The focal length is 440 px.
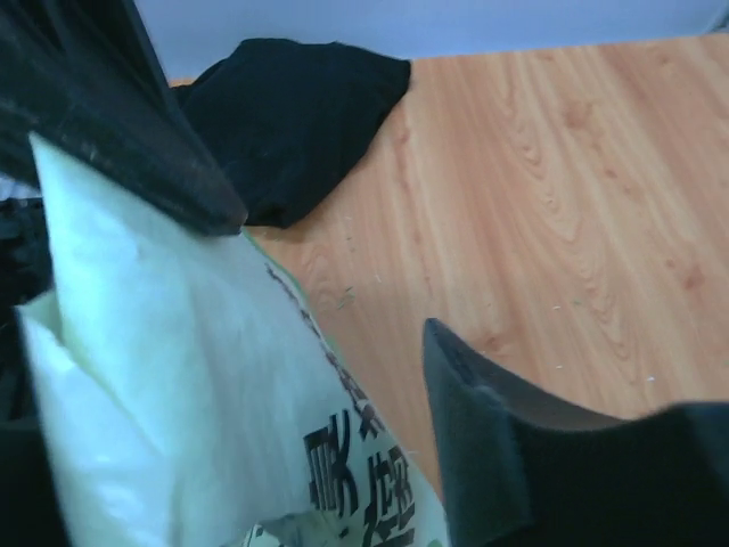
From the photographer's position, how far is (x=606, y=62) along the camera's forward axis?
473mm

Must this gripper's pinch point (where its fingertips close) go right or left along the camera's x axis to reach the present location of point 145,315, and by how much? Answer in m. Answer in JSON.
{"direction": "left", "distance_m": 0.024}

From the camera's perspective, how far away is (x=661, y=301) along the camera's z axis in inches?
13.51

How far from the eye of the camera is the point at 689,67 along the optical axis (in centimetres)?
46.8

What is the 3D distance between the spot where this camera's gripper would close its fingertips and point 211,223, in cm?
7.2

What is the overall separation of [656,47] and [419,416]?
19.02 inches

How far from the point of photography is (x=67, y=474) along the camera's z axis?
1.97 inches

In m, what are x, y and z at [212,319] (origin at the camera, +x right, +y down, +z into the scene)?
(-0.024, 0.008, 0.073)

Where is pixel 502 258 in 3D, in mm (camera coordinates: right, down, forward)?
(116, -10, 361)

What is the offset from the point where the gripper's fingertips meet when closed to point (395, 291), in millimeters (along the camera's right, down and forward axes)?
(33, -3, 199)

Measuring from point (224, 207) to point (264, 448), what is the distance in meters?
0.046

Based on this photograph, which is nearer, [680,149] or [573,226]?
[573,226]

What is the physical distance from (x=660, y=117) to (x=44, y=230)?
574 millimetres

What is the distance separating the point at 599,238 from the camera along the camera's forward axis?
37.0 cm

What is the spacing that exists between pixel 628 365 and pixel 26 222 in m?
0.486

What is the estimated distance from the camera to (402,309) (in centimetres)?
34.0

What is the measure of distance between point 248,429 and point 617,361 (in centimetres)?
32.5

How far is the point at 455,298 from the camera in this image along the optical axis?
1.132 feet

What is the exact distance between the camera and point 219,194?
8.8 centimetres

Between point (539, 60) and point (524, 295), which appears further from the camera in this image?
point (539, 60)

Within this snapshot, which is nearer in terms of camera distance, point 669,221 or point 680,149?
point 669,221

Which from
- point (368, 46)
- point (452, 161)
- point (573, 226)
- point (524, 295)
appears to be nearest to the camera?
point (524, 295)

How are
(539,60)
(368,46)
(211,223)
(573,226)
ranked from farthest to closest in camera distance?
(368,46) > (539,60) > (573,226) > (211,223)

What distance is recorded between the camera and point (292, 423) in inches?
3.46

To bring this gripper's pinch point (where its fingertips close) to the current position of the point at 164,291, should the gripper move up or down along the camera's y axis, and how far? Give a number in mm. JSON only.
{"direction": "up", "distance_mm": 16}

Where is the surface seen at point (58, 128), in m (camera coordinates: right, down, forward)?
(-0.046, -0.022, 0.067)

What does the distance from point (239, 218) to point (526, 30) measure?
1.788 ft
